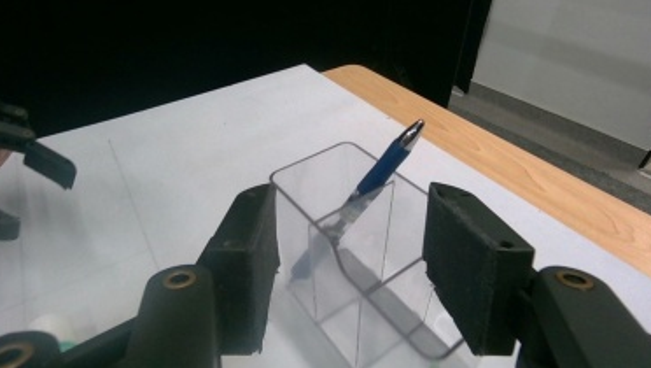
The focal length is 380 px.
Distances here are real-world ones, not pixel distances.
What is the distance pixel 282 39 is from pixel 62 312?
100.8 cm

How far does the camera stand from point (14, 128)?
0.27m

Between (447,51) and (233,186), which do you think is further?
(447,51)

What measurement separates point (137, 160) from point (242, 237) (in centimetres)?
37.1

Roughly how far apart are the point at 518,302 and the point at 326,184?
0.17 meters

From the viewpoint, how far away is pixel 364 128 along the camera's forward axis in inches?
17.35

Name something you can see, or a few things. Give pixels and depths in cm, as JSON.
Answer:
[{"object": "organizer", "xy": [368, 272], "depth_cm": 28.2}, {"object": "pen", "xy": [368, 188], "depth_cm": 21.4}]

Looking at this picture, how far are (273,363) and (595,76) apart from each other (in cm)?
159.7

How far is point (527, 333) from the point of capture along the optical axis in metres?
0.07

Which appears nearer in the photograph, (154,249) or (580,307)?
(580,307)

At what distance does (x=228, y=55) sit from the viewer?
1.04 meters

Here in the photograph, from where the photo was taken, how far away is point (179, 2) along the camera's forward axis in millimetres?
898

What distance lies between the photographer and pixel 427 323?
246mm

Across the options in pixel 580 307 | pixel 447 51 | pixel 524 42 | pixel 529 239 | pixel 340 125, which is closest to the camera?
pixel 580 307

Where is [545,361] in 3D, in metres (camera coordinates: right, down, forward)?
(0.038, 0.031, 0.066)

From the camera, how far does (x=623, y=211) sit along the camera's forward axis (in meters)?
0.35

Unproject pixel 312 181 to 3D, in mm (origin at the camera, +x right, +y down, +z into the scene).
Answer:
(-8, -1, 232)

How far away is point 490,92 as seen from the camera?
5.669 feet
